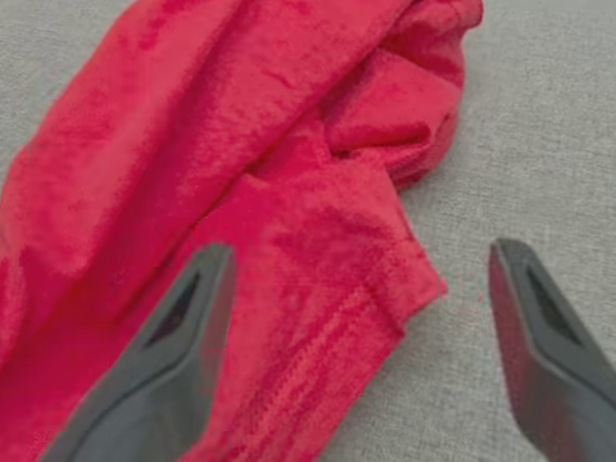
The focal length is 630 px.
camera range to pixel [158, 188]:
176 millimeters
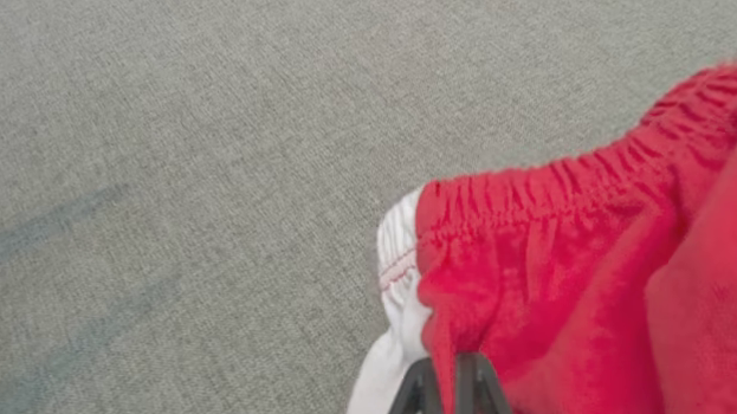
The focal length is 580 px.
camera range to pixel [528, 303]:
116 millimeters
